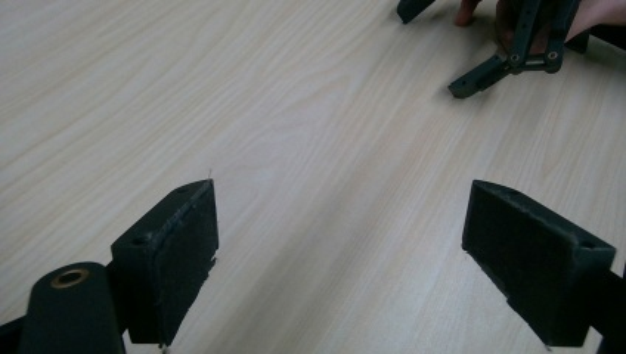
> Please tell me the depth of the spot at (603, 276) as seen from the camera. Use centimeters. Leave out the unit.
6.3
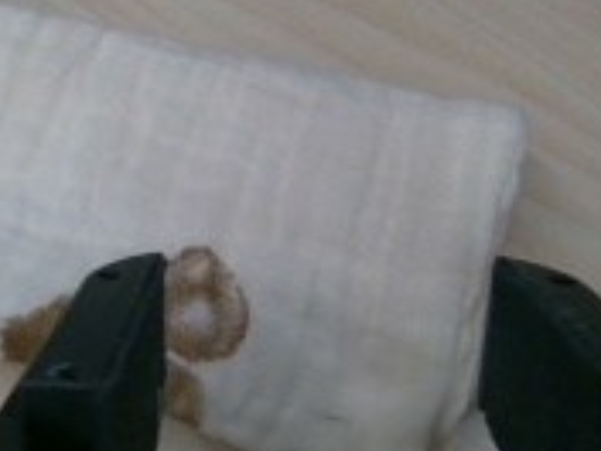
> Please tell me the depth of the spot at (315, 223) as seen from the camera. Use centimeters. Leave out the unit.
13.4
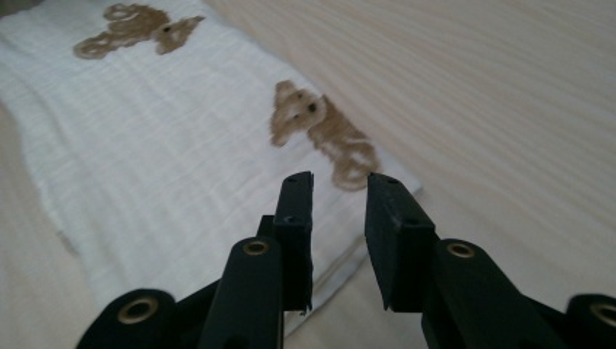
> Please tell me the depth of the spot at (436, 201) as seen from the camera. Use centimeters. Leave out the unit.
16.0
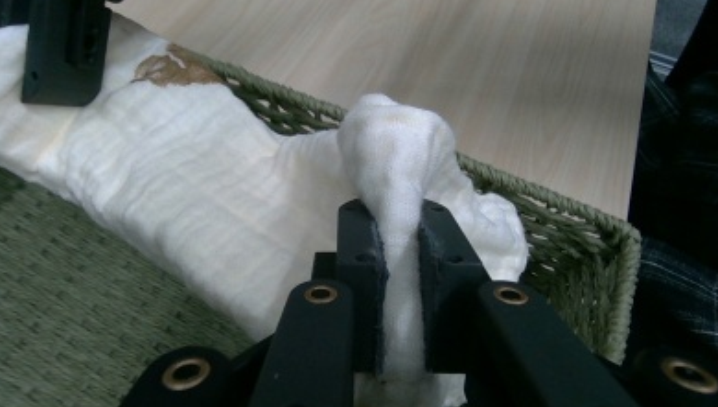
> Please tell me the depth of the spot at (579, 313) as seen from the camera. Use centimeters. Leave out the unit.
17.5
